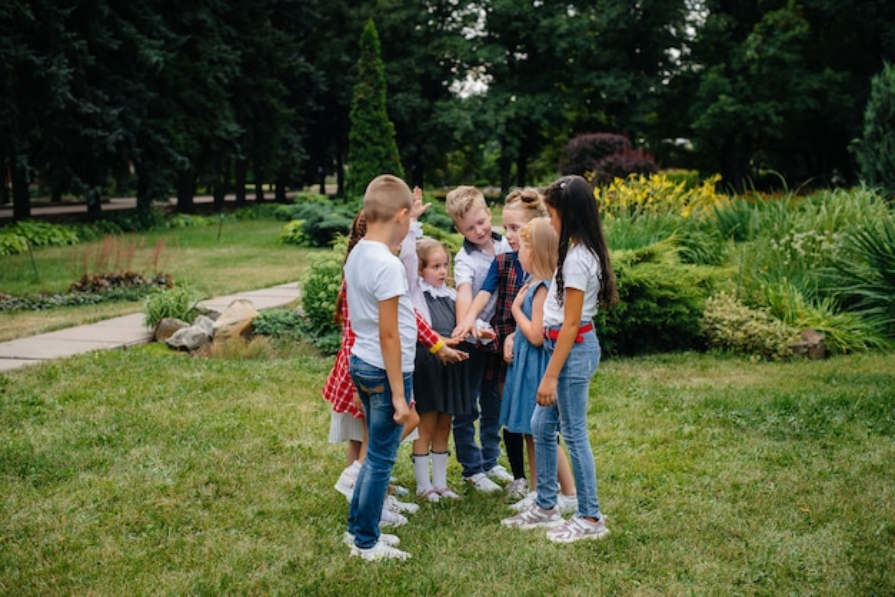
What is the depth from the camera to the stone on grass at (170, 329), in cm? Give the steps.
Opposite edges: (154, 340), (184, 321)
Physical size parallel to the image plane: about 33.6 cm
Size in pixels = sqrt((184 - 154)^2 + (340 - 321)^2) = 36 px
Focal length: about 810 px
Distance from the camera = focal length * physical size / size in pixels = 810 * 33.6 / 36 = 756.0 cm
